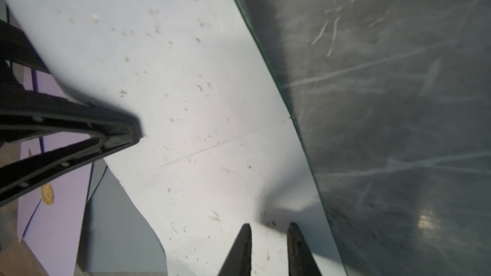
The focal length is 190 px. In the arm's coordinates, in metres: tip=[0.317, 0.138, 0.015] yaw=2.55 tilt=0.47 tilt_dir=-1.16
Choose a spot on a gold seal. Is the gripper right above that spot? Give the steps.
Gold seal: at (47, 196)
Where the gripper would land: (275, 225)
Error right in the picture ≈ -0.229 m
Error up in the picture ≈ -0.034 m, ignoring height (the point only appears above the landing spot because of the viewpoint)
Picture right, in the arm's axes = (cos(yaw), sin(yaw)) = (cos(2.55), sin(2.55)) = (-0.830, 0.558)
Picture up, in the arm's axes = (-sin(yaw), cos(yaw)) = (-0.558, -0.830)
Move = error right × picture right + error up × picture up = -0.229 × (-0.830, 0.558) + (-0.034) × (-0.558, -0.830) = (0.209, -0.100) m
Target = tip + move = (0.317, 0.138) + (0.209, -0.100) = (0.526, 0.038) m
Length of the move = √(0.209² + (-0.100)²) = 0.232 m
Lined up (within 0.02 m)? 0.232 ≥ 0.02, so no
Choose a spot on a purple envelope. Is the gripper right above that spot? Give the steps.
Purple envelope: at (49, 224)
Where the gripper would land: (275, 225)
Error right in the picture ≈ -0.235 m
Error up in the picture ≈ -0.064 m
Picture right, in the arm's axes = (cos(yaw), sin(yaw)) = (cos(2.55), sin(2.55)) = (-0.830, 0.558)
Picture up, in the arm's axes = (-sin(yaw), cos(yaw)) = (-0.558, -0.830)
Move = error right × picture right + error up × picture up = -0.235 × (-0.830, 0.558) + (-0.064) × (-0.558, -0.830) = (0.231, -0.078) m
Target = tip + move = (0.317, 0.138) + (0.231, -0.078) = (0.548, 0.060) m
Length of the move = √(0.231² + (-0.078)²) = 0.244 m
Lined up (within 0.02 m)? 0.244 ≥ 0.02, so no
